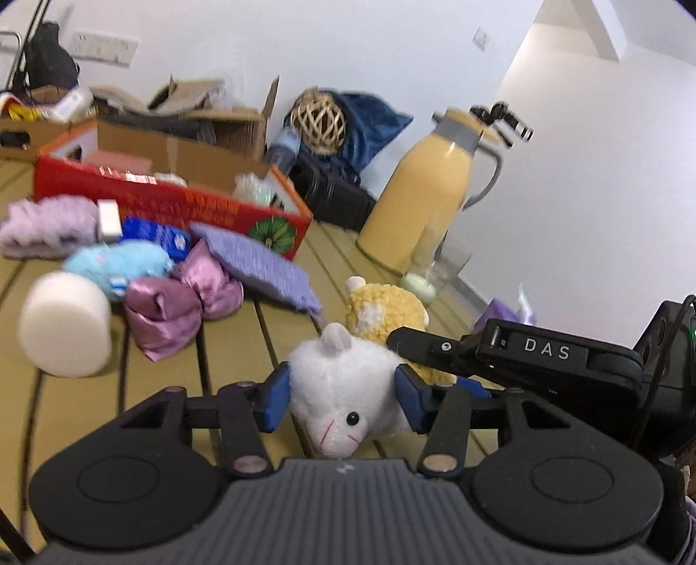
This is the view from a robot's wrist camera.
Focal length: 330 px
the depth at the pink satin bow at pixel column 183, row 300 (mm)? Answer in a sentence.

The pink satin bow at pixel column 183, row 300 is at a depth of 201 millimeters.

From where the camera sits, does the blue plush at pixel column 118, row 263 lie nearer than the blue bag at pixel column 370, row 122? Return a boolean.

true

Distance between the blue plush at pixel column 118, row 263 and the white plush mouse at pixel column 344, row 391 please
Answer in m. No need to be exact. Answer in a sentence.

Going straight from the blue plush at pixel column 118, row 263 to the white plush mouse at pixel column 344, row 391 covers 0.18 meters.

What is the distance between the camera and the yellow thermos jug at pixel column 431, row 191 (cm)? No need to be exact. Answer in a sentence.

The estimated depth of the yellow thermos jug at pixel column 431, row 191 from the camera is 51 centimeters.

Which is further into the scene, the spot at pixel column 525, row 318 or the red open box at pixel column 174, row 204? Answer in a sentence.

Seen from the camera, of the spot at pixel column 525, row 318 and the red open box at pixel column 174, row 204 the further one is the spot at pixel column 525, row 318.

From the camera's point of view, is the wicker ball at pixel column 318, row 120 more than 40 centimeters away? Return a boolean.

true

